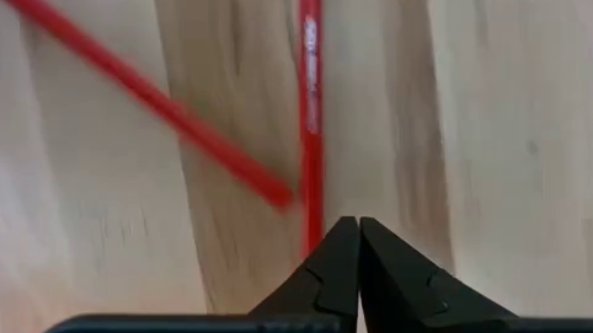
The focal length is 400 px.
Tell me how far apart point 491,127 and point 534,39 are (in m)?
0.032

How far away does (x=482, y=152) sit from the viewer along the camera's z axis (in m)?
0.130

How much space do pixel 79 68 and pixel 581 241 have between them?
0.180 meters

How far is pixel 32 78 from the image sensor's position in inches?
5.31

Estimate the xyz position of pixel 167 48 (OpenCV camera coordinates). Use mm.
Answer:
(-41, -38, 132)

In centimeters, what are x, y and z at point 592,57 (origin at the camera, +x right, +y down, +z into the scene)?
(9.9, -3.7, 12.5)

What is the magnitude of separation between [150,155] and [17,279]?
0.063m

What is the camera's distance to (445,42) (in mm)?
127

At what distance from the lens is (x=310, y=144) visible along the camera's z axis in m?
0.131

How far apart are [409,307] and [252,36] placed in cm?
9.9

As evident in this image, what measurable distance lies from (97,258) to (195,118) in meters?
0.059

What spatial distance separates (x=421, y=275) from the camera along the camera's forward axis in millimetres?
70

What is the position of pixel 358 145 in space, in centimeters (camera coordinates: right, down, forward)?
(2.1, -0.7, 13.2)

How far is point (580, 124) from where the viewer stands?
5.02 inches

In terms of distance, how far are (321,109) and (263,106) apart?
0.062 feet

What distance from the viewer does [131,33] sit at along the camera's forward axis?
0.132 metres

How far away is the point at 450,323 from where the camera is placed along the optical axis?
0.175 feet

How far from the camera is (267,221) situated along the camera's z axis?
136 mm
